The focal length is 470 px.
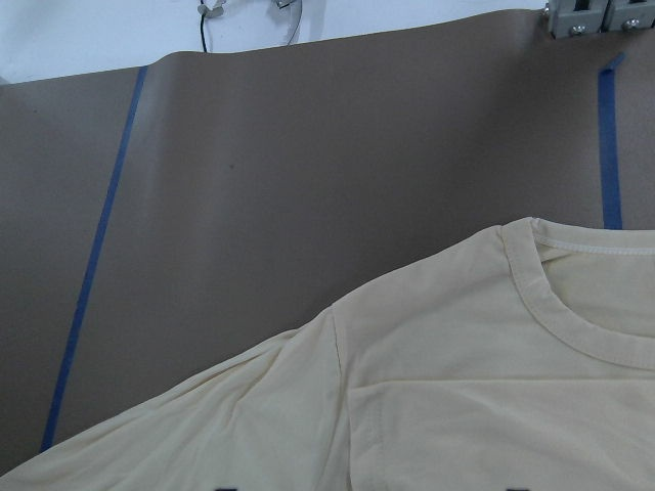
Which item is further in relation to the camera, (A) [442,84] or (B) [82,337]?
(B) [82,337]

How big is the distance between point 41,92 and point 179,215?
10.06 inches

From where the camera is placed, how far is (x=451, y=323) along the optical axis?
302mm

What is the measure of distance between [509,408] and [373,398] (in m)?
0.081

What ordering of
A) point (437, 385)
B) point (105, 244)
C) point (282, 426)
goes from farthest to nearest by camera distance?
point (105, 244) > point (282, 426) > point (437, 385)

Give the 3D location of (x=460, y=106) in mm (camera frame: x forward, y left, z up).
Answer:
(348, -96, 101)

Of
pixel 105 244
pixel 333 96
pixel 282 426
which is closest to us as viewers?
pixel 282 426

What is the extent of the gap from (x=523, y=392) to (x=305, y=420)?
0.137 meters

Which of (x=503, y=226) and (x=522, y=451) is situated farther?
(x=503, y=226)

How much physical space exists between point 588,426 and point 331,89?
298 mm

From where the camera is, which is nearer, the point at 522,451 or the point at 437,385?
the point at 522,451

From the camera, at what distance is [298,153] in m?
0.379

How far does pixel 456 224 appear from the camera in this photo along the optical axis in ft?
1.057

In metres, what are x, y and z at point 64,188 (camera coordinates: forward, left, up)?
(0.450, 0.251, 0.053)

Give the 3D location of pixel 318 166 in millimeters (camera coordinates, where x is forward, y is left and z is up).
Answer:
(370, 8, 61)

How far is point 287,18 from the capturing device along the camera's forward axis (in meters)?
0.564

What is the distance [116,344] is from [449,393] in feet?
0.850

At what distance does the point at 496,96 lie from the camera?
0.342 metres

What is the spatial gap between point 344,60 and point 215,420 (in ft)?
0.976

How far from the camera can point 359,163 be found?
1.179ft

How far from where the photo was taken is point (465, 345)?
0.969 ft

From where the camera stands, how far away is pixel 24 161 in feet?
1.577

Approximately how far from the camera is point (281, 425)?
1.030 ft
